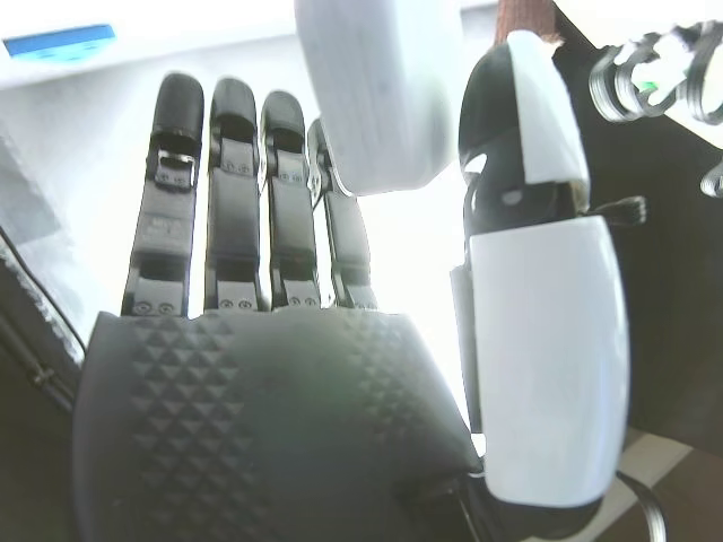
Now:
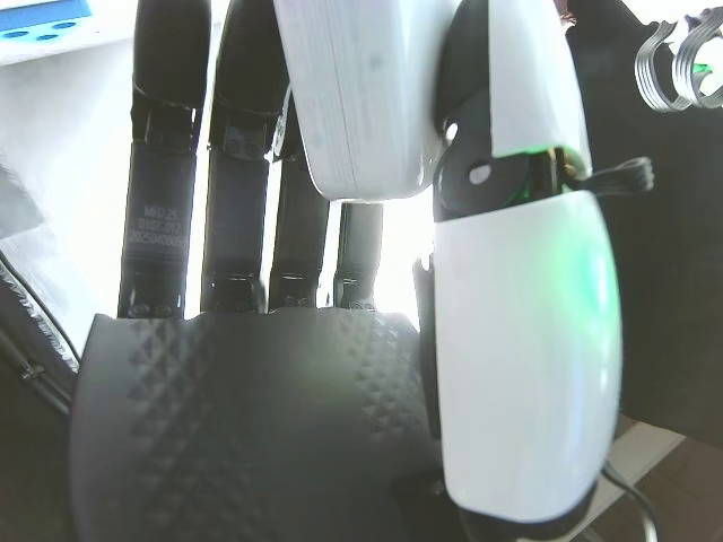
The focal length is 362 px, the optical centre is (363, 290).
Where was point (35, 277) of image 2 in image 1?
[51, 282]
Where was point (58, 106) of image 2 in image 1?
[78, 121]
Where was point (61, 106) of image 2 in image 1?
[81, 121]
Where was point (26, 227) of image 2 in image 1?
[44, 234]
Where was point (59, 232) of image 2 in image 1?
[75, 239]
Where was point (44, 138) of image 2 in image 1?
[65, 150]
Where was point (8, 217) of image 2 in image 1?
[27, 224]
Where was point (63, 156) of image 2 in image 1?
[82, 167]
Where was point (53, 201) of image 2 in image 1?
[71, 210]
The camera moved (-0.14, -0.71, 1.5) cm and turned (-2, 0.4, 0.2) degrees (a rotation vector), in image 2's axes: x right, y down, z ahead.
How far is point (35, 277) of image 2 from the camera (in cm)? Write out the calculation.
Same point in image 1: (51, 282)
Lens distortion: too large to triangulate
Depth by eye ≈ 34.8 cm
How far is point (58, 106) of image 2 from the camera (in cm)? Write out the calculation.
Same point in image 1: (78, 121)
Lens distortion: too large to triangulate
Depth by eye ≈ 29.6 cm
